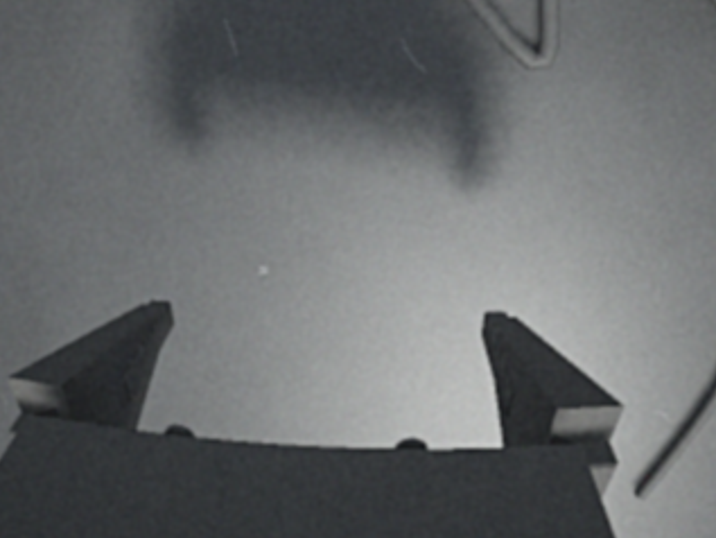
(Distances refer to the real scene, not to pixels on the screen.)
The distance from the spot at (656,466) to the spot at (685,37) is 157 mm.
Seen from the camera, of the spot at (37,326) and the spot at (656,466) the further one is the spot at (37,326).
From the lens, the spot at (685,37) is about 136 mm away.
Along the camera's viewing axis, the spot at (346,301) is 181 mm out.
